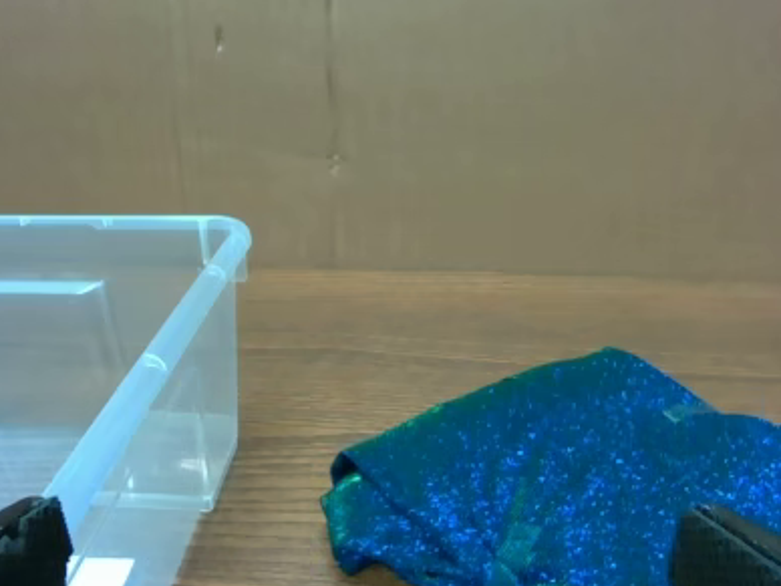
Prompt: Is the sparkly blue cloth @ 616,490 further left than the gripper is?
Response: no

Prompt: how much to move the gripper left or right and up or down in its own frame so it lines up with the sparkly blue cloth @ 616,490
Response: 11.7 centimeters right and 14.1 centimeters down

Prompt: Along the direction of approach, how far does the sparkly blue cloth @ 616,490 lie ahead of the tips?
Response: 17.2 centimeters

